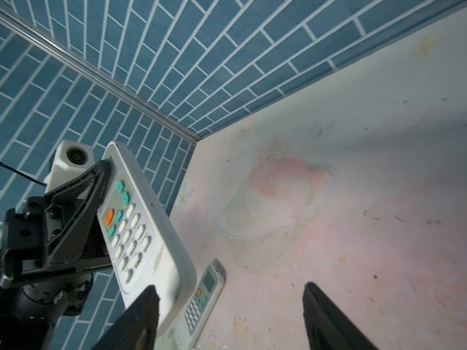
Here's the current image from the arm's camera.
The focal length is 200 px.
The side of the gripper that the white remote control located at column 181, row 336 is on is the left.
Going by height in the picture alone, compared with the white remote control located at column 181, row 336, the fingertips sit higher.
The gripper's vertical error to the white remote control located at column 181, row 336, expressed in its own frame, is 329 mm down.
